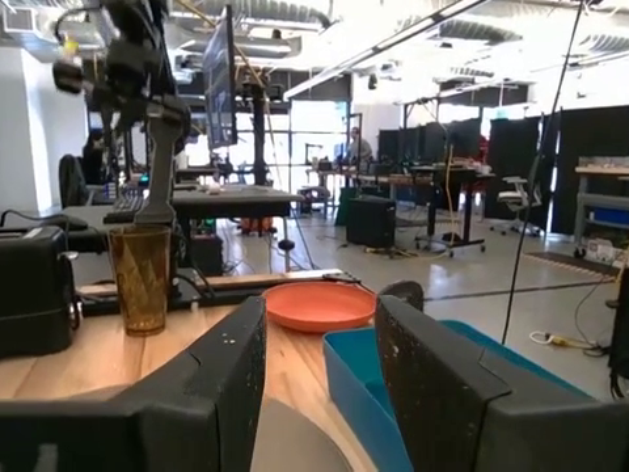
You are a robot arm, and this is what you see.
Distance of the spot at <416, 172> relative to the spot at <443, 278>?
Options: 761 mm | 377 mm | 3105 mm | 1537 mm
1537 mm
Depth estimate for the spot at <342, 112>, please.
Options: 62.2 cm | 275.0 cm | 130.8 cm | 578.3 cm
578.3 cm
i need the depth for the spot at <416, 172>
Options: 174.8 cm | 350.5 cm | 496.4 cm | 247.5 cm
496.4 cm
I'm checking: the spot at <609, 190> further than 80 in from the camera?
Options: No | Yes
Yes
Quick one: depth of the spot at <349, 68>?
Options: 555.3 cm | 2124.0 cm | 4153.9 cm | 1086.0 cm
555.3 cm
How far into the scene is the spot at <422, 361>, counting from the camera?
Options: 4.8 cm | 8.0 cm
8.0 cm
